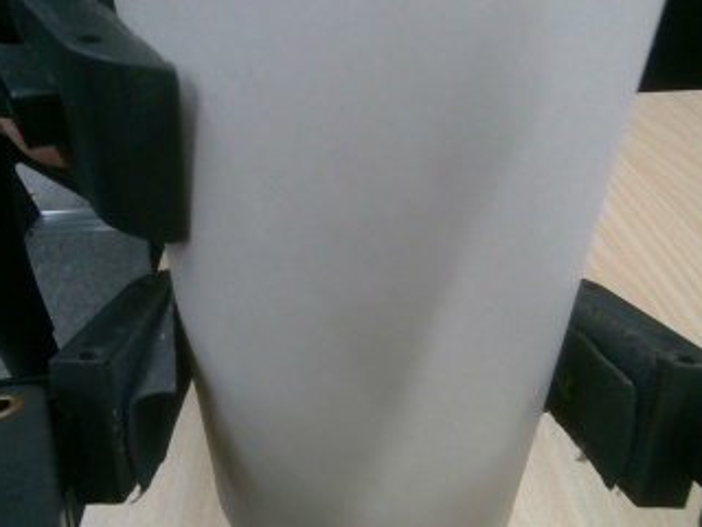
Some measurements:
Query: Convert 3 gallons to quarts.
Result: 3 gallons is 12 quarts.
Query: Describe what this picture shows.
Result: A close-up of a plain pale grey or white, tapered, cup-like object between black gripper fingers, with a light wood-grain surface behind it.
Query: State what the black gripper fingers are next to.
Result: They are next to the sides of a pale, tapered, cup-like object.
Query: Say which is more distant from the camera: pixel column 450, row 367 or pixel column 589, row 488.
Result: pixel column 589, row 488
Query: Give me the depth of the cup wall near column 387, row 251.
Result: 5 cm
